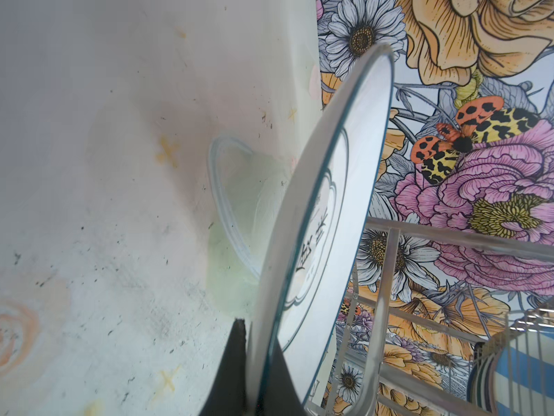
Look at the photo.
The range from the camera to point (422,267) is 60 centimeters.
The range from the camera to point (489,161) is 41 centimeters.
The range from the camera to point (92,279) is 13 centimeters.
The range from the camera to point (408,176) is 48 centimeters.
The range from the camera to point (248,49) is 23 centimeters.
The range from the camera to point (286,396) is 6 centimeters.
